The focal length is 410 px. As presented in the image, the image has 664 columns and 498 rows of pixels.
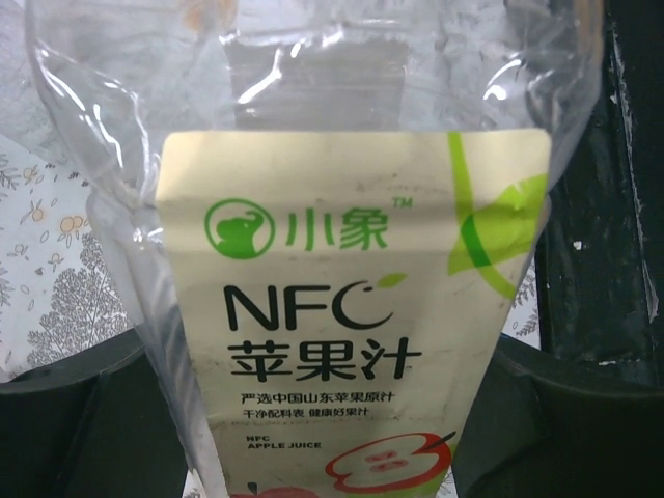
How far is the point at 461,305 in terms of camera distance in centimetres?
6.2

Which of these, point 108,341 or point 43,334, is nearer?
point 108,341

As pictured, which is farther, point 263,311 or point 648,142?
point 648,142

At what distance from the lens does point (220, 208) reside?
0.05m

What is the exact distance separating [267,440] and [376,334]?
0.03m

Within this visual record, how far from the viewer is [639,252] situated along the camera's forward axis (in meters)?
0.27

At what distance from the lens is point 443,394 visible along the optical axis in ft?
0.24

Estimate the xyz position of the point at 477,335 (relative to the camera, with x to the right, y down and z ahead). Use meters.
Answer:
(0.025, 0.014, 0.067)

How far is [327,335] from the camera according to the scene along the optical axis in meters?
0.06

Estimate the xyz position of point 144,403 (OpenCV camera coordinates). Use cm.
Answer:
(-4.0, 3.3, 9.0)

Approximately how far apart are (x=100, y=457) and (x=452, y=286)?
70 mm

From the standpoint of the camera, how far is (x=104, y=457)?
0.248ft

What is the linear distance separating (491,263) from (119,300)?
0.27 meters

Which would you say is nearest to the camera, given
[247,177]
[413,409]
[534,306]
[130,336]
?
[247,177]

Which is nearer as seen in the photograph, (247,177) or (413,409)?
(247,177)

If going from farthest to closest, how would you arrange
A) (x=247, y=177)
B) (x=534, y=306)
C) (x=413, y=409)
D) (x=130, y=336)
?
1. (x=534, y=306)
2. (x=130, y=336)
3. (x=413, y=409)
4. (x=247, y=177)

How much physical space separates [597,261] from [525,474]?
24.4 cm

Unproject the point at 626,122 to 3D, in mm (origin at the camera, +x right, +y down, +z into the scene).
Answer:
(212, -91, 282)

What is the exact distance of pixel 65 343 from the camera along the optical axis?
27.2 cm

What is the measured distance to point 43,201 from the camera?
291 millimetres

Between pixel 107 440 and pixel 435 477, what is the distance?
70 mm

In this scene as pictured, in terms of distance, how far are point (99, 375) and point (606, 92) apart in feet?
1.16

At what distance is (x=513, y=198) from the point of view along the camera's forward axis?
0.05 metres
